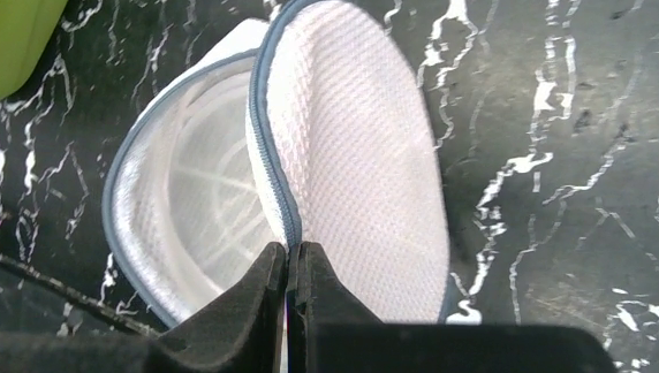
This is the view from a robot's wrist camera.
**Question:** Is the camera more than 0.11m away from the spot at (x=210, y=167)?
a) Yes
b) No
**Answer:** a) Yes

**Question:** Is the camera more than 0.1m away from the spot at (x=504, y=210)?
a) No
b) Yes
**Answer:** b) Yes

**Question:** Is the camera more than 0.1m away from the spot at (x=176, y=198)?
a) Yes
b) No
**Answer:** a) Yes

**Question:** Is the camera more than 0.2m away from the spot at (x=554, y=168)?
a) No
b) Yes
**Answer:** b) Yes

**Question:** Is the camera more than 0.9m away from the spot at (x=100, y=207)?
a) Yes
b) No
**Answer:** b) No

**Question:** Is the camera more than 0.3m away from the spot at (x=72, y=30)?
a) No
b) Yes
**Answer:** b) Yes

